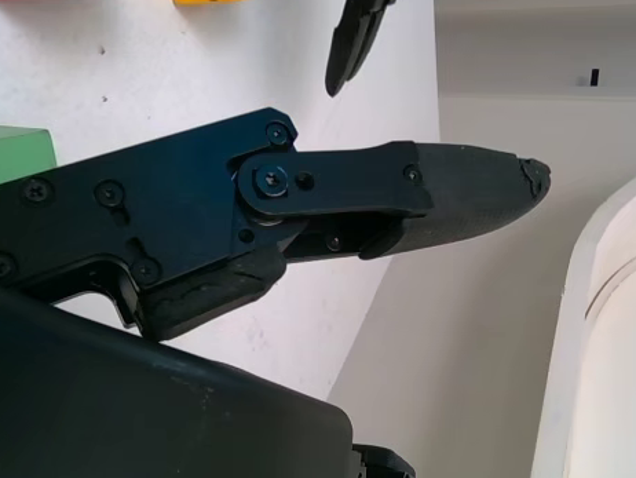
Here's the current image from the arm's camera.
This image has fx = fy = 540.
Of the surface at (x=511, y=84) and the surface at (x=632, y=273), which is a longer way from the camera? The surface at (x=511, y=84).
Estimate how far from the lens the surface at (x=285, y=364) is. Approximately 579 mm.
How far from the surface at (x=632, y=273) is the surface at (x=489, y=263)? Approximately 289 mm.
